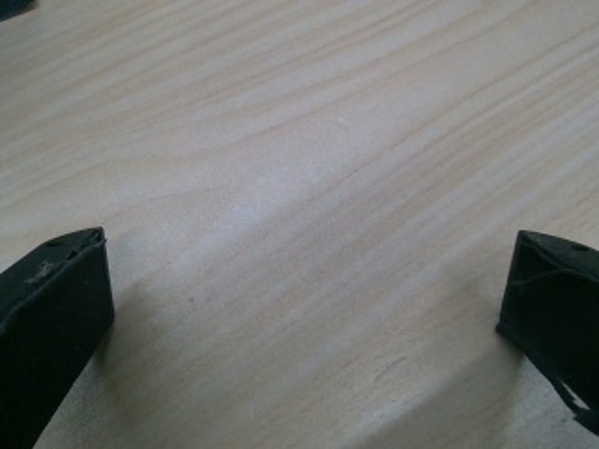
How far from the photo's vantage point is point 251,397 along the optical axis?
0.090 m

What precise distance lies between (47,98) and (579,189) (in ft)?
0.528

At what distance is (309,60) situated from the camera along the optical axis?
136 millimetres

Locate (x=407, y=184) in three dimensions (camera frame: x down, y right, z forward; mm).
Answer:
(-11, 30, 117)

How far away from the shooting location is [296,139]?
12.1cm

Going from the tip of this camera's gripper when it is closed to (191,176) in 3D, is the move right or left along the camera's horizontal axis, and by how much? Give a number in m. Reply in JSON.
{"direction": "left", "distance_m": 0.032}

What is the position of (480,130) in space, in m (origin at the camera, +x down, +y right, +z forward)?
(-0.029, 0.054, 0.126)

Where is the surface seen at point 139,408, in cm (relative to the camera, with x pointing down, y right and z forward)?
(4.1, -3.5, 8.7)

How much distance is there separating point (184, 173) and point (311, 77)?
53 mm

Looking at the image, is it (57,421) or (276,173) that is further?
(276,173)

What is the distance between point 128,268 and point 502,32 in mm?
145

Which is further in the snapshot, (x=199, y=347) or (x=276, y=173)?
(x=276, y=173)

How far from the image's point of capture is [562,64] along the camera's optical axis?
140 mm

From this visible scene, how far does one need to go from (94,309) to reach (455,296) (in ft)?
0.271

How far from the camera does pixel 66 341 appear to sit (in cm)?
6.7

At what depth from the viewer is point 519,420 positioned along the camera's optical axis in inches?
3.60

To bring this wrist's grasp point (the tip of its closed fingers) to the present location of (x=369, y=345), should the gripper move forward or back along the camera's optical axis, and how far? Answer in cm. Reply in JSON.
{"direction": "back", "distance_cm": 1.7}

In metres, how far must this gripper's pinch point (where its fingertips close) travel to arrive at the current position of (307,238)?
0.008

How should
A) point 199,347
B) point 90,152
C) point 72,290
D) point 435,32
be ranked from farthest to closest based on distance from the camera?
point 435,32 → point 90,152 → point 199,347 → point 72,290

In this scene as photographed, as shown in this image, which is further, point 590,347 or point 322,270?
point 322,270

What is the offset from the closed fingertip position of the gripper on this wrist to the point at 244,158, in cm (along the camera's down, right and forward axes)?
(-2.7, -1.7, 0.3)

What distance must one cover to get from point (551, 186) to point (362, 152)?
5.3 cm

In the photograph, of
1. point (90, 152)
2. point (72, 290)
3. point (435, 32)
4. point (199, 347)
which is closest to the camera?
point (72, 290)

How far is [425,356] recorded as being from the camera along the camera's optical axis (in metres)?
0.096

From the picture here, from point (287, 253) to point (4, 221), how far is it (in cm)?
7.7

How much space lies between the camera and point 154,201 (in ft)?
0.359

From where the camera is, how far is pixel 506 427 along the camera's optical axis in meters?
0.091
